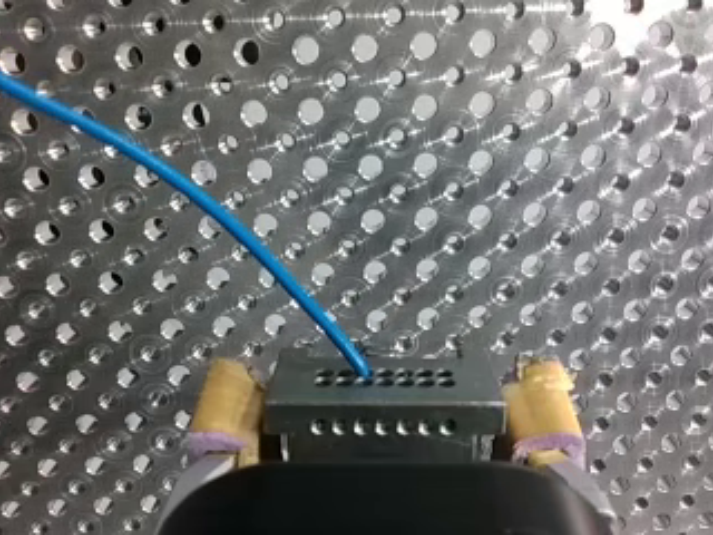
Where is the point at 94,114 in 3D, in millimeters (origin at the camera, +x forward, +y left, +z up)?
(241, 91, 53)

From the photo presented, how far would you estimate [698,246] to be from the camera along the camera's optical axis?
258 mm

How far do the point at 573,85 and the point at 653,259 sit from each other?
75 mm

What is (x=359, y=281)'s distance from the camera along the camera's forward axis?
0.258 m

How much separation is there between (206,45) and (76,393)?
5.73 inches

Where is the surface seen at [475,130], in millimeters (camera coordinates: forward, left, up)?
(243, -43, 50)

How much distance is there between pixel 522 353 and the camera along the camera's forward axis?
0.882ft

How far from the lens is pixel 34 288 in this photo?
0.855 ft

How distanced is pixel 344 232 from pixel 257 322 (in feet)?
0.163

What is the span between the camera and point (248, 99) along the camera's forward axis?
0.783 feet

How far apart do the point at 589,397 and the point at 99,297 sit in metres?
0.200

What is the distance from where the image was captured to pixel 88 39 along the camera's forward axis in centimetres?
23.4

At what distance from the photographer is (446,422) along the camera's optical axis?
0.109 meters

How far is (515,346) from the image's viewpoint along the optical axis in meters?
0.268
